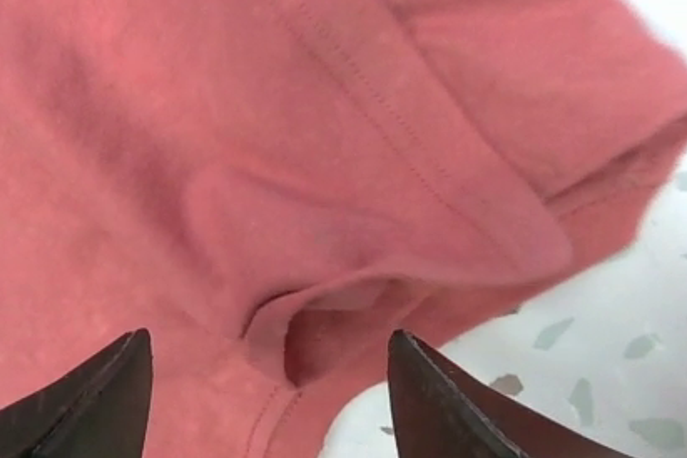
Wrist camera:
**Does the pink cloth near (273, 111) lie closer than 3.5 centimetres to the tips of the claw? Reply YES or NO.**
NO

